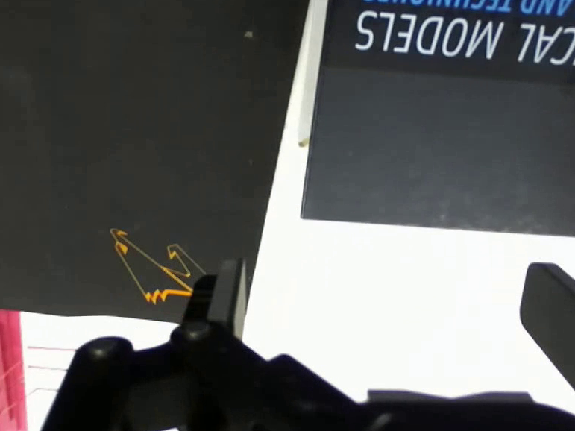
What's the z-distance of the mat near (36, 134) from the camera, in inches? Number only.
9.0
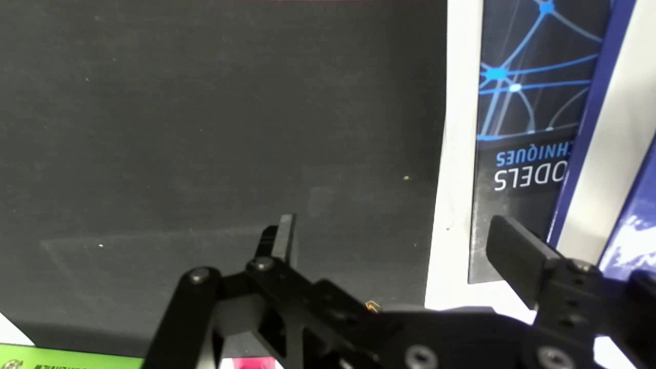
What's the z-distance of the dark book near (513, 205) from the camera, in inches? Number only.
6.7
